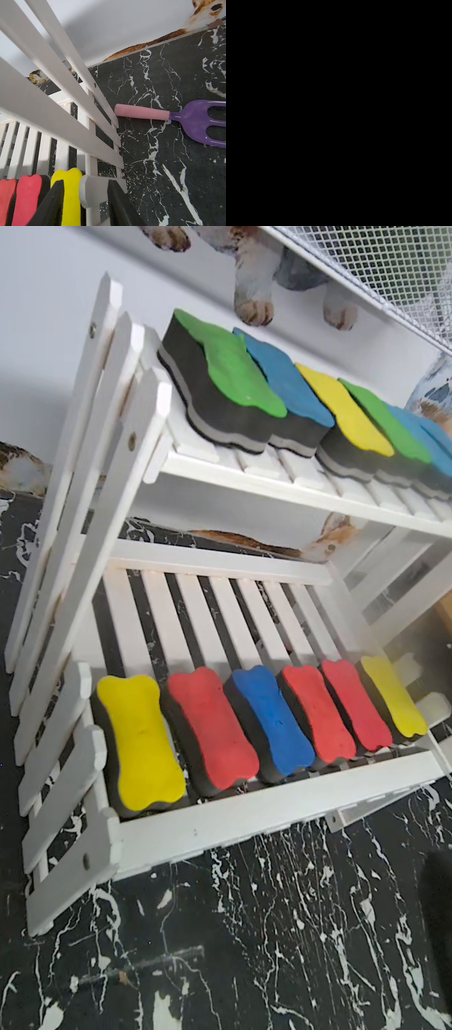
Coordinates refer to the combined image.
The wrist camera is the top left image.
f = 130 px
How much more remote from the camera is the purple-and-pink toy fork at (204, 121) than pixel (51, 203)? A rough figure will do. 183 mm
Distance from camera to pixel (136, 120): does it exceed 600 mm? no
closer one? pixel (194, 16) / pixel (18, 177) pixel (18, 177)
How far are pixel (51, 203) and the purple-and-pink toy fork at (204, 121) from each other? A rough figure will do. 257 mm
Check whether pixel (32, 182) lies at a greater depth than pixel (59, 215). yes
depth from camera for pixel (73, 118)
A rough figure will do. 100 mm
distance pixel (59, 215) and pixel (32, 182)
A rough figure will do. 83 mm
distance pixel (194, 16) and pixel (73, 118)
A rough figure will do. 376 mm
